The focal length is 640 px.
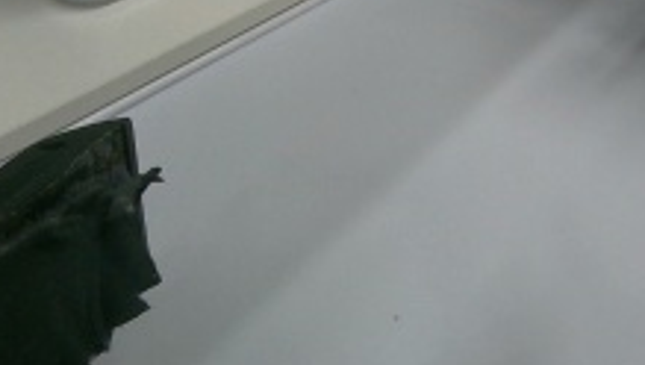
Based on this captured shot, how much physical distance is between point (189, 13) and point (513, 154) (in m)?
0.13

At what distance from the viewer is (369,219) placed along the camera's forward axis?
202 mm

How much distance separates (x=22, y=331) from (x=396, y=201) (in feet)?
0.48

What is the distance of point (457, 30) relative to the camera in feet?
0.89

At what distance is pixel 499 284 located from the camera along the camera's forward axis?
0.19m

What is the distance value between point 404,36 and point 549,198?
9.5 cm

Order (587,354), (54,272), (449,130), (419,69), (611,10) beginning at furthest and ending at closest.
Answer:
1. (611,10)
2. (419,69)
3. (449,130)
4. (587,354)
5. (54,272)

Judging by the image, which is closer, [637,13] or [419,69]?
[419,69]

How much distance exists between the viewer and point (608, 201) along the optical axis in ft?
0.70

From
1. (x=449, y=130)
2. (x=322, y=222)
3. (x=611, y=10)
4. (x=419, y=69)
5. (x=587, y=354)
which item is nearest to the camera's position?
(x=587, y=354)

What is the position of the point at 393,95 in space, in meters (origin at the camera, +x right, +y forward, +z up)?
(0.027, 0.240, 0.033)

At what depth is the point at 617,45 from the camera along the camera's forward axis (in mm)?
277

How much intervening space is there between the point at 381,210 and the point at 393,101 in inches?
2.08

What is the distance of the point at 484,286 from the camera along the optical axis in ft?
0.62

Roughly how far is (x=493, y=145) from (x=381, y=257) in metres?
0.07

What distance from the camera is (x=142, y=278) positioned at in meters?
0.09

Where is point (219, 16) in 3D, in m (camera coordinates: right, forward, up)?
(-0.038, 0.239, 0.062)

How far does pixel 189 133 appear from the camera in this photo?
0.22 metres

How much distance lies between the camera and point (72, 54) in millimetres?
218

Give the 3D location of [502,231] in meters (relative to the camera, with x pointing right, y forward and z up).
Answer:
(0.058, 0.203, -0.016)

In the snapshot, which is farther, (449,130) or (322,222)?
(449,130)

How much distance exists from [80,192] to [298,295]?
109 millimetres

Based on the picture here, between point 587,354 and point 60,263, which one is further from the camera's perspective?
point 587,354
